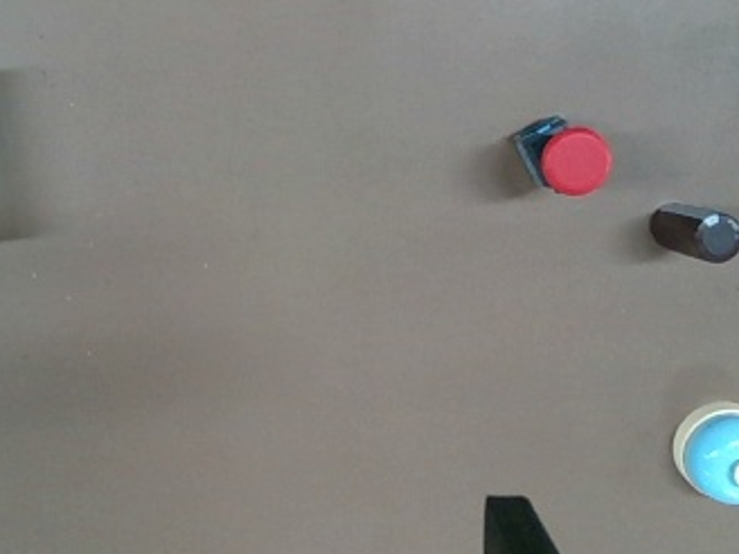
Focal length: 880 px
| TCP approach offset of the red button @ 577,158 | 32.8 cm |
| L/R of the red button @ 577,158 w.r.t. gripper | Right |
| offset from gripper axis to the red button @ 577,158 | Right by 17.2 cm, then up by 5.1 cm |
